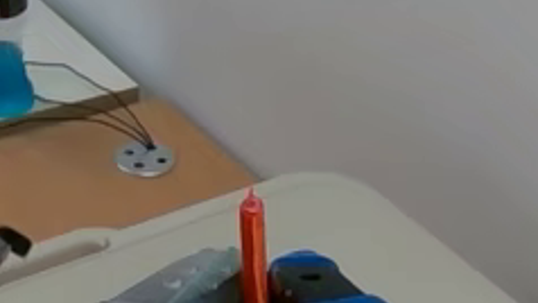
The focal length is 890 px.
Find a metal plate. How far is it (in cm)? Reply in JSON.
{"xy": [141, 159], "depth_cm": 110.1}
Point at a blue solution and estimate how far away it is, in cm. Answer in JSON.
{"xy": [5, 89], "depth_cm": 110.0}
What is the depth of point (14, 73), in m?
1.100
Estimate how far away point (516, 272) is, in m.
0.846
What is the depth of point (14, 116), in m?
1.107
